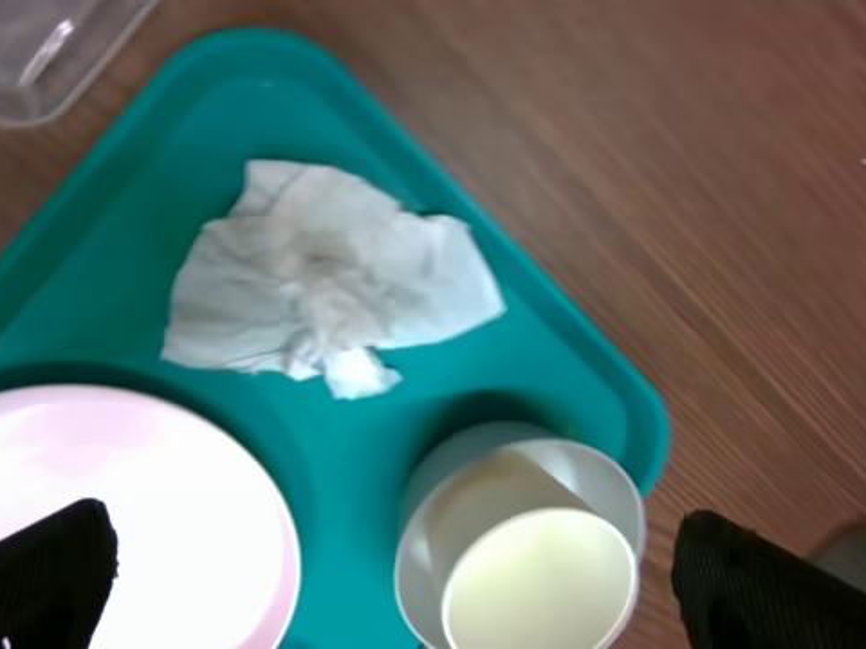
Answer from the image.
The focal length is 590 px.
how far away is the white napkin from the camera in this shot
Measure in cm. No need to be exact. Digits only.
25
please estimate depth for the tray
Measure in cm. No need to be exact. Digits only.
24
Planning a pinch grasp on the white napkin: how wide is it, in cm? No need to be exact. Digits only.
9
distance from the white napkin at (325, 278) to the tray at (248, 98), in cm? No need to be exact. Digits only.
8
